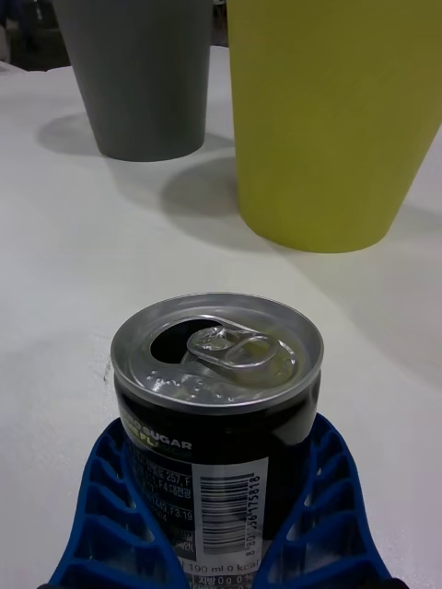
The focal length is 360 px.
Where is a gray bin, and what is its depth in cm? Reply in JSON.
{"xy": [138, 74], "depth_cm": 39.9}
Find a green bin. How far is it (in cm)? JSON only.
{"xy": [331, 119], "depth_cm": 24.1}
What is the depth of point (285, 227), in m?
0.317
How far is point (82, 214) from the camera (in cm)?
37.0
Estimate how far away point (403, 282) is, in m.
0.294
